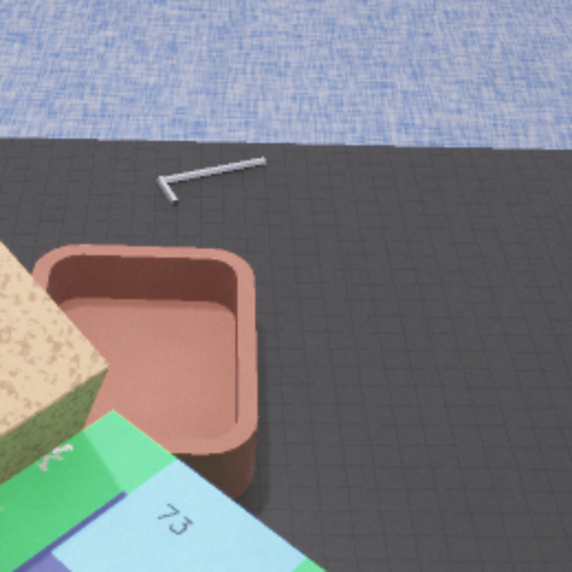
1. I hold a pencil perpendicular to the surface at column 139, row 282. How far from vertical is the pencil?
90 deg
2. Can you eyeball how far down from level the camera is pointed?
39 deg
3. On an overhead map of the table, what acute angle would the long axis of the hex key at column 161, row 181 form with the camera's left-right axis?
25 deg
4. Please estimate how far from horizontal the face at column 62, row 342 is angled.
20 deg
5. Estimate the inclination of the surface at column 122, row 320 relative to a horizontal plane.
0 deg
